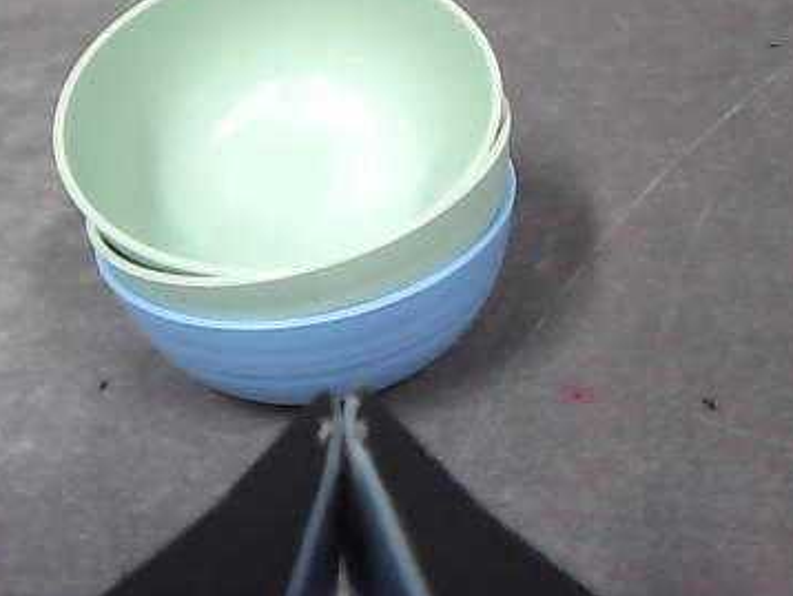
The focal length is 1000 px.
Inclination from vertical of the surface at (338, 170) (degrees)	45
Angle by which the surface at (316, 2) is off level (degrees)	89
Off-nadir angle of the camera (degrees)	53
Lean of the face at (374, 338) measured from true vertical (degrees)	12
